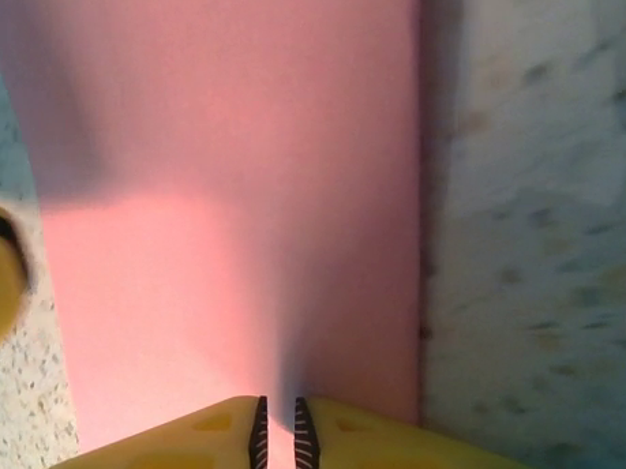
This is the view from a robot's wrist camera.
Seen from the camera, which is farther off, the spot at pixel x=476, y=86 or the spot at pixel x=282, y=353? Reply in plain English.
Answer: As for the spot at pixel x=476, y=86 and the spot at pixel x=282, y=353, the farther away is the spot at pixel x=282, y=353.
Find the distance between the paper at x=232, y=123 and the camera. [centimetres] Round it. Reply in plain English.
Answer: The range from the camera to the paper at x=232, y=123 is 8 cm.
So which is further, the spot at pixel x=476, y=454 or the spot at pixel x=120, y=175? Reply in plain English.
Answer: Between the spot at pixel x=476, y=454 and the spot at pixel x=120, y=175, the one lying at greater depth is the spot at pixel x=120, y=175.
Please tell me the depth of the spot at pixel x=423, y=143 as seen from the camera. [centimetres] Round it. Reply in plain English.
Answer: The scene depth at the spot at pixel x=423, y=143 is 7 cm.
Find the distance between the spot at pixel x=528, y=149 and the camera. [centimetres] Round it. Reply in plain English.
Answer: Along the camera's viewing axis, the spot at pixel x=528, y=149 is 6 cm out.
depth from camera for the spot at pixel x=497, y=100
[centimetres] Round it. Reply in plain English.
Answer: The spot at pixel x=497, y=100 has a depth from the camera of 6 cm.
